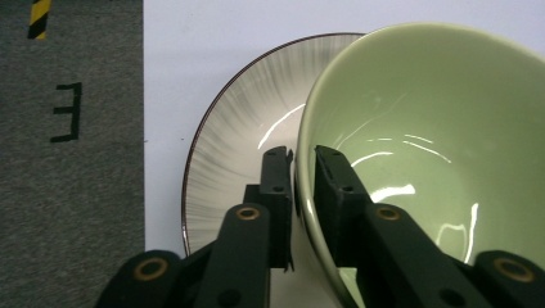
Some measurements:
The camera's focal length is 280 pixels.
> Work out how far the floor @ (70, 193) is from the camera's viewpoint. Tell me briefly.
Looks like 70.8 centimetres.
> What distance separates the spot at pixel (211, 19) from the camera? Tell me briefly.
18.7 centimetres, roughly.
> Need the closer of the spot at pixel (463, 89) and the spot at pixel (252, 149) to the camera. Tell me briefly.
The spot at pixel (463, 89).
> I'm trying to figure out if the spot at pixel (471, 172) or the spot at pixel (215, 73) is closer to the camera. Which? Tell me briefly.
The closer one is the spot at pixel (471, 172).
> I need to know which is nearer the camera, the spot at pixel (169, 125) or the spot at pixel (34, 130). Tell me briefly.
Looks like the spot at pixel (169, 125).
